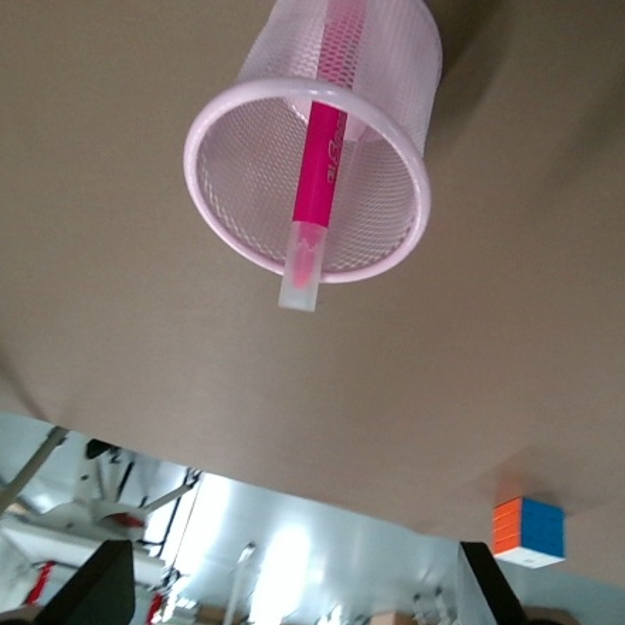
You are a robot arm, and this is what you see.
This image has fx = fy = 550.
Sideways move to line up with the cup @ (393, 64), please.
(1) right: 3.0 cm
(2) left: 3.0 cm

1

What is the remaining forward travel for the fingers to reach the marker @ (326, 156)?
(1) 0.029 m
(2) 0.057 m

2

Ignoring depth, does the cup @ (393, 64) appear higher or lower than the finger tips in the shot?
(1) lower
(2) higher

2

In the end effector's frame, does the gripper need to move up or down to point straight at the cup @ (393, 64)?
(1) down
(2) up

2

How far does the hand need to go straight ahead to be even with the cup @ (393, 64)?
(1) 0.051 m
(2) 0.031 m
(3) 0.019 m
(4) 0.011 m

2

